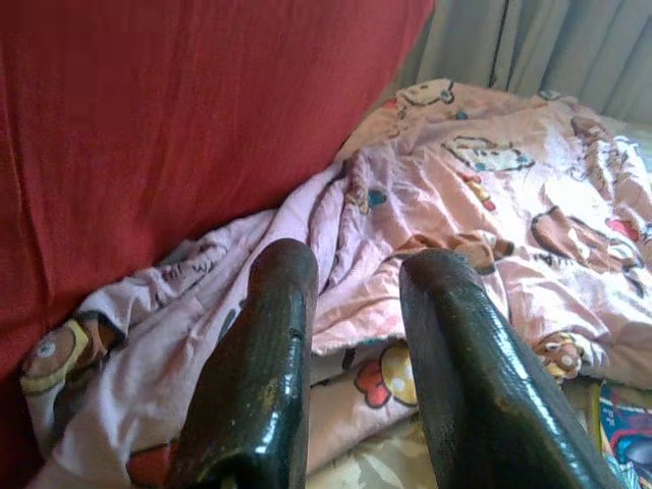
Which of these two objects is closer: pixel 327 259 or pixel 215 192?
pixel 215 192

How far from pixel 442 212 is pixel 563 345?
1.057 feet

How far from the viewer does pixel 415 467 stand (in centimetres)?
39.1

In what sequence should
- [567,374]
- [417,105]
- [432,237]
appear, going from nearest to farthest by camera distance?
[567,374], [432,237], [417,105]

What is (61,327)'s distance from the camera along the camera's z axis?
13.97 inches

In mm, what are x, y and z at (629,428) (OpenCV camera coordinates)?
(327, 200, 438)

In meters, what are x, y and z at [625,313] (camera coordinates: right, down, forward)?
(0.352, 0.083, 0.478)

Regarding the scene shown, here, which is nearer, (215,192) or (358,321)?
(358,321)

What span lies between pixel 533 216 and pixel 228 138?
59.2 centimetres

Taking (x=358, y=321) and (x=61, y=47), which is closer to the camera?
(x=61, y=47)

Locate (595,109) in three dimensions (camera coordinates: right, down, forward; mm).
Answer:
(885, -442, 1334)

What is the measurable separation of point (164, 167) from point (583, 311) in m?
0.47

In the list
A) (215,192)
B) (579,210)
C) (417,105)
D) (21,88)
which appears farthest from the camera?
(417,105)

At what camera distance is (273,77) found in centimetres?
38.4

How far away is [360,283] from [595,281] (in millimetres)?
303

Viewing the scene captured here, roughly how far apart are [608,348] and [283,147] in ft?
1.50

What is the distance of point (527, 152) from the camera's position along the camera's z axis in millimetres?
951

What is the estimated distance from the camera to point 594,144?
3.194 ft

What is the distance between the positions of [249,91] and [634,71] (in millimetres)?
1393

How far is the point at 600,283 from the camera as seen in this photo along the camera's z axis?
51.0 centimetres

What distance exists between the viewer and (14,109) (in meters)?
0.20

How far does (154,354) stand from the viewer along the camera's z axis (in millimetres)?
389

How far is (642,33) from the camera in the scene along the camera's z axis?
3.866 feet
